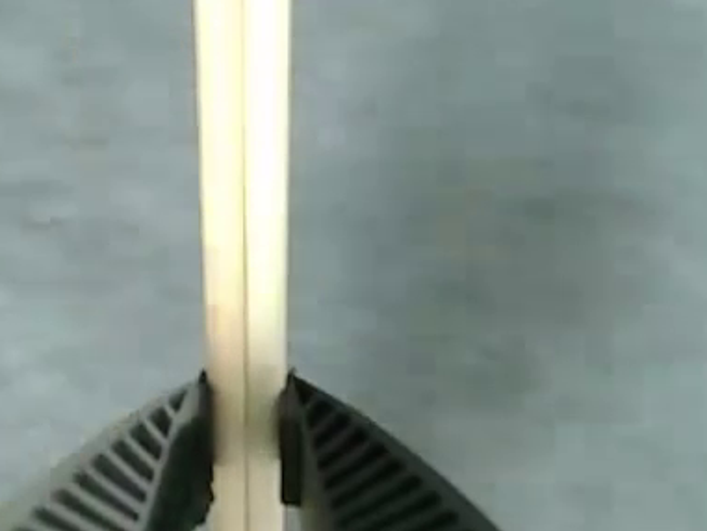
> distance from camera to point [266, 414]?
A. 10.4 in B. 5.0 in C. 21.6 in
B
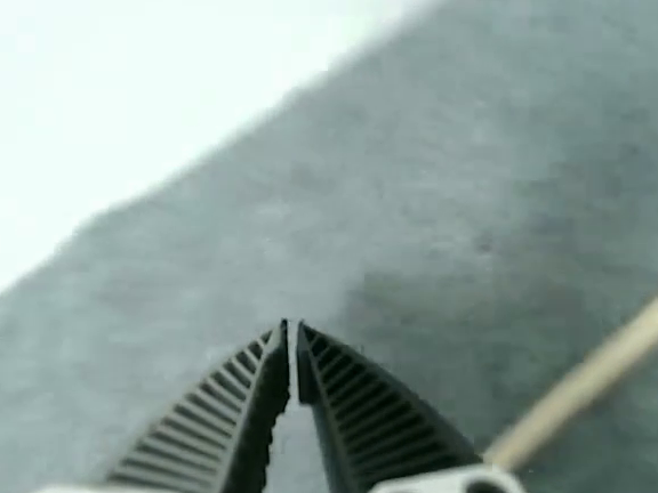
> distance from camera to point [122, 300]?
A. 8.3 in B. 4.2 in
A
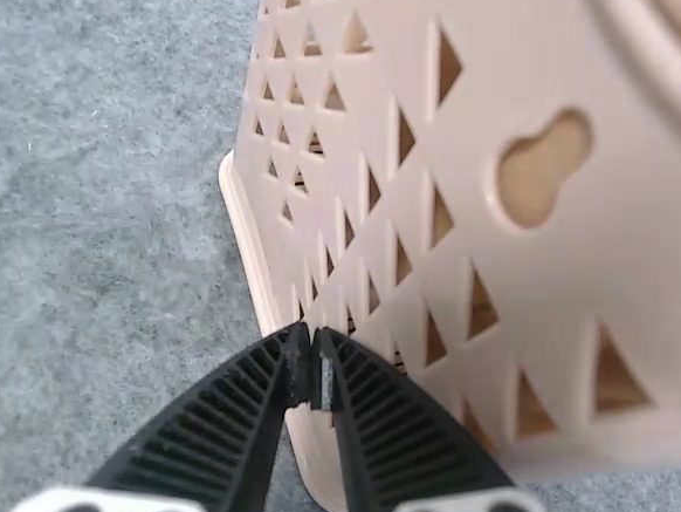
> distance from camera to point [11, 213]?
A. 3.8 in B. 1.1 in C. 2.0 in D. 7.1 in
D
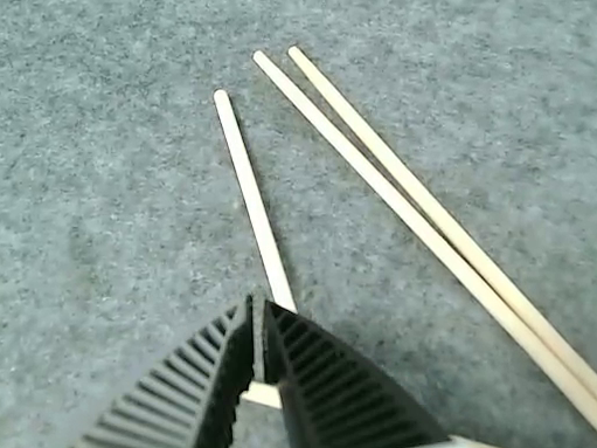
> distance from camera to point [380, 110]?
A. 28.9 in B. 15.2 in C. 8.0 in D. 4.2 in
C
